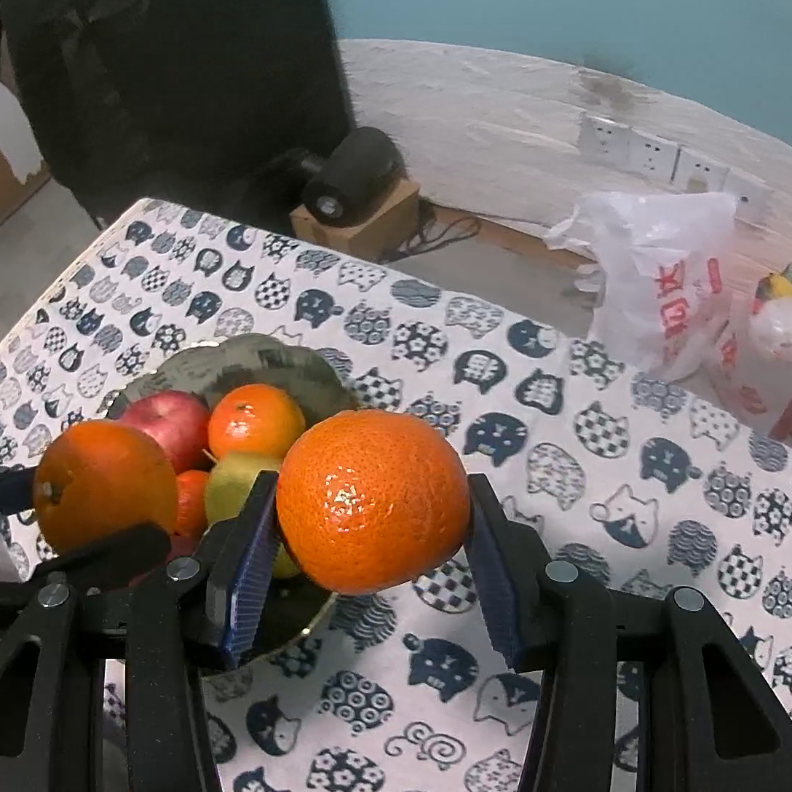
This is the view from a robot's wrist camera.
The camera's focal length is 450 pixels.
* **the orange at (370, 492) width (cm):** 4.5
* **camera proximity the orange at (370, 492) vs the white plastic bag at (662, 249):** orange
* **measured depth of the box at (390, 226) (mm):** 900
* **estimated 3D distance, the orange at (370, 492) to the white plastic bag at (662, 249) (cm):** 63.7
